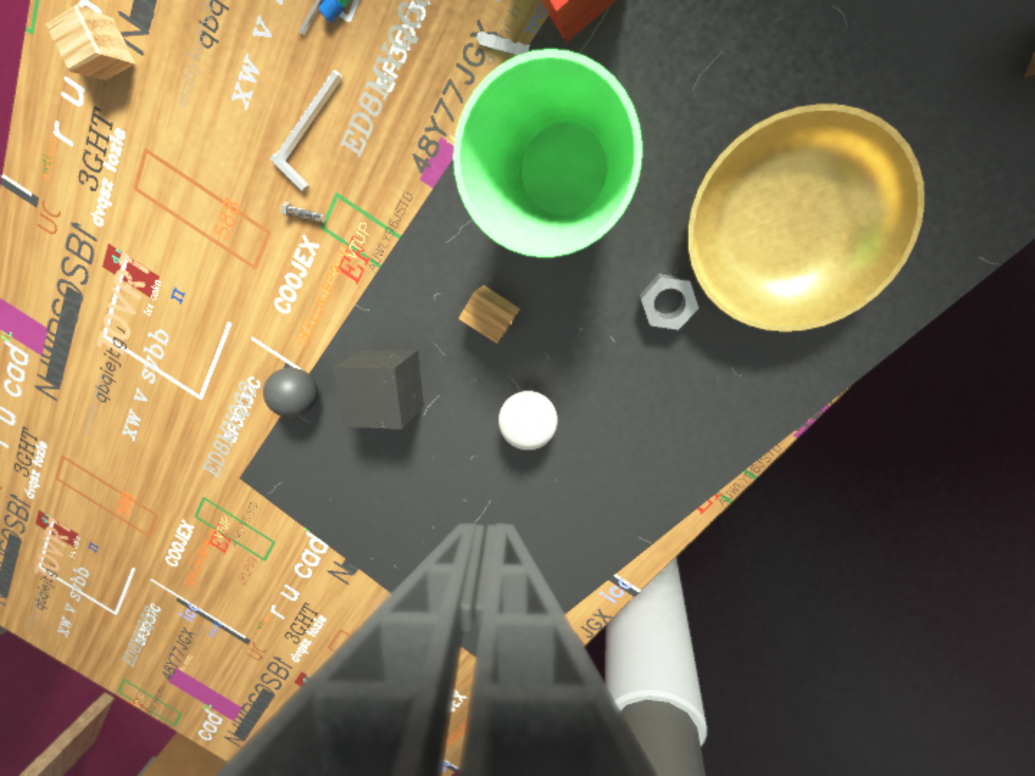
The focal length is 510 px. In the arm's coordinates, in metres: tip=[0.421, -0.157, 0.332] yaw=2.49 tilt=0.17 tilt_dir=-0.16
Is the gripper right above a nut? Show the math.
Nut: at (680, 312)
Spot straight below the gripper: (570, 308)
Error right in the image: about 0.073 m
Error up in the image: about 0.002 m
Image right, in the arm's axes = (cos(yaw), sin(yaw)) = (cos(2.49), sin(2.49)) = (-0.795, 0.606)
Image up, in the arm's axes = (-sin(yaw), cos(yaw)) = (-0.606, -0.795)
Move = error right * image right + error up * image up = 0.073 * (-0.795, 0.606) + 0.002 * (-0.606, -0.795) = (-0.059, 0.043) m
New position = tip + move = (0.421, -0.157) + (-0.059, 0.043) = (0.362, -0.114) m
Distance to move = sqrt((-0.059)^2 + 0.043^2) = 0.073 m
Lined up (within 0.02 m)? 0.073 >= 0.02, so no
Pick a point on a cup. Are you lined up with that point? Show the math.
Cup: at (548, 153)
Spot straight below the gripper: (570, 308)
Error right in the image: about -0.017 m
Error up in the image: about 0.100 m
Image right, in the arm's axes = (cos(yaw), sin(yaw)) = (cos(2.49), sin(2.49)) = (-0.795, 0.606)
Image up, in the arm's axes = (-sin(yaw), cos(yaw)) = (-0.606, -0.795)
Move = error right * image right + error up * image up = -0.017 * (-0.795, 0.606) + 0.100 * (-0.606, -0.795) = (-0.047, -0.090) m
New position = tip + move = (0.421, -0.157) + (-0.047, -0.090) = (0.374, -0.247) m
Distance to move = sqrt((-0.047)^2 + (-0.090)^2) = 0.102 m
Lined up (within 0.02 m)? 0.102 >= 0.02, so no
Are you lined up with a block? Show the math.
Block: at (489, 313)
Spot straight below the gripper: (570, 308)
Error right in the image: about -0.053 m
Error up in the image: about 0.000 m
Image right, in the arm's axes = (cos(yaw), sin(yaw)) = (cos(2.49), sin(2.49)) = (-0.795, 0.606)
Image up, in the arm's axes = (-sin(yaw), cos(yaw)) = (-0.606, -0.795)
Move = error right * image right + error up * image up = -0.053 * (-0.795, 0.606) + 0.000 * (-0.606, -0.795) = (0.042, -0.032) m
New position = tip + move = (0.421, -0.157) + (0.042, -0.032) = (0.463, -0.189) m
Distance to move = sqrt(0.042^2 + (-0.032)^2) = 0.053 m
Lined up (within 0.02 m)? 0.053 >= 0.02, so no
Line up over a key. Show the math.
Key: at (516, 48)
Spot straight below the gripper: (570, 308)
Error right in the image: about -0.037 m
Error up in the image: about 0.159 m
Image right, in the arm's axes = (cos(yaw), sin(yaw)) = (cos(2.49), sin(2.49)) = (-0.795, 0.606)
Image up, in the arm's axes = (-sin(yaw), cos(yaw)) = (-0.606, -0.795)
Move = error right * image right + error up * image up = -0.037 * (-0.795, 0.606) + 0.159 * (-0.606, -0.795) = (-0.067, -0.149) m
New position = tip + move = (0.421, -0.157) + (-0.067, -0.149) = (0.354, -0.306) m
Distance to move = sqrt((-0.067)^2 + (-0.149)^2) = 0.163 m
Lined up before moving (within 0.02 m)? 0.163 >= 0.02, so no
